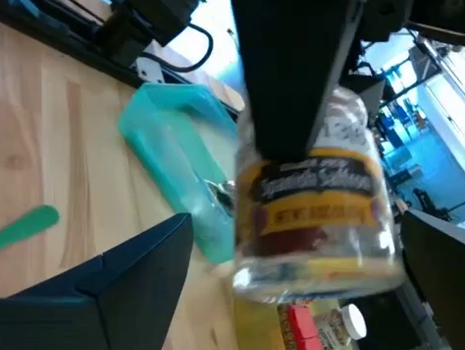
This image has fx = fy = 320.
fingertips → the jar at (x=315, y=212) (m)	0.039
